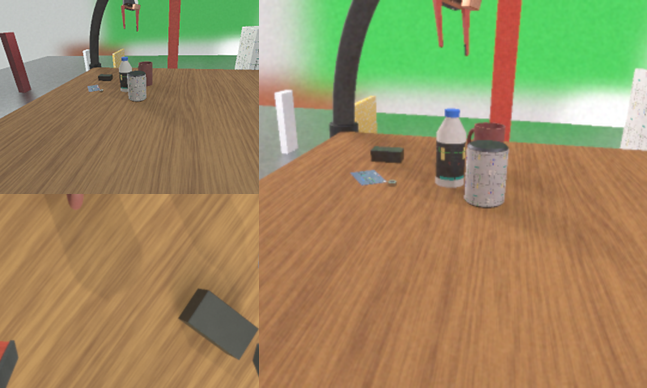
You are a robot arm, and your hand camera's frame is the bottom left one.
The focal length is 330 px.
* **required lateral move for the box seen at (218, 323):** right
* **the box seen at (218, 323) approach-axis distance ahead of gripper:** 8in
